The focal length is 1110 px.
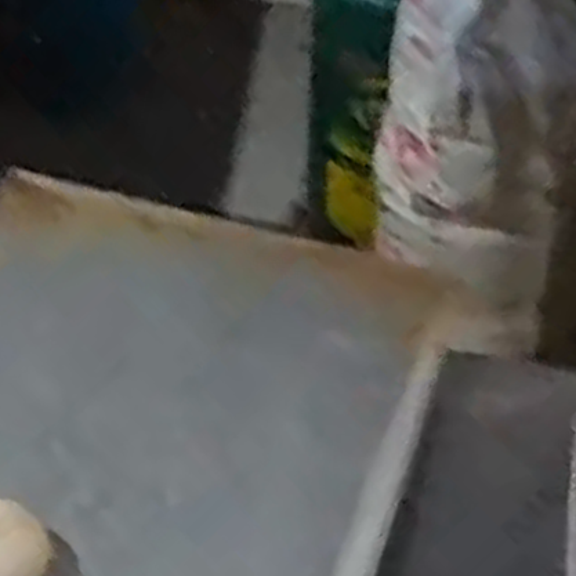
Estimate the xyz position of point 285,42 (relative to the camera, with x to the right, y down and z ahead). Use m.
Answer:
(-0.009, -0.538, 2.530)

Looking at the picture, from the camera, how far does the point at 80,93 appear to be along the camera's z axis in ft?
8.209

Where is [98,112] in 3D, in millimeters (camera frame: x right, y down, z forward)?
(-426, -389, 2517)

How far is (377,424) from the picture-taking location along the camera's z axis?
632mm

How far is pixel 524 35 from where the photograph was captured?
1.412 meters

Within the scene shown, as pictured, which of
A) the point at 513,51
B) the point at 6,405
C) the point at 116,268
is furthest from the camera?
the point at 513,51

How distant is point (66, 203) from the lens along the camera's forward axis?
29.90 inches

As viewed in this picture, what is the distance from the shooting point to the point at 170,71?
8.341 ft

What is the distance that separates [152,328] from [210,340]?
37mm

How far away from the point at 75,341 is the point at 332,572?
0.714ft

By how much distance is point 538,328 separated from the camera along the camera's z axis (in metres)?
1.576

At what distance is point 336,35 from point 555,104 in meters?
0.400

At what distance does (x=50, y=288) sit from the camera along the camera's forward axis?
0.698 m

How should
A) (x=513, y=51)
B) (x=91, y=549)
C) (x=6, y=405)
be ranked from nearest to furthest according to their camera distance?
(x=91, y=549), (x=6, y=405), (x=513, y=51)

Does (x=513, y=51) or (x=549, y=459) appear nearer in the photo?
(x=549, y=459)

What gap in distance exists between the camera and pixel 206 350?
26.26 inches

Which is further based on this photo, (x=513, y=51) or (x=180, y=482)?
(x=513, y=51)

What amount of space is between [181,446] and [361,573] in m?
0.128

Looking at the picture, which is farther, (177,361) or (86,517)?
(177,361)

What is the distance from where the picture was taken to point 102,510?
0.599 m

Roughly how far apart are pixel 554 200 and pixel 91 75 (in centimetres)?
134.8

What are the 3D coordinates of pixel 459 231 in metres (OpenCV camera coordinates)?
(0.229, -0.073, 1.519)

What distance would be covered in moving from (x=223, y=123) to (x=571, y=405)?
196.9cm
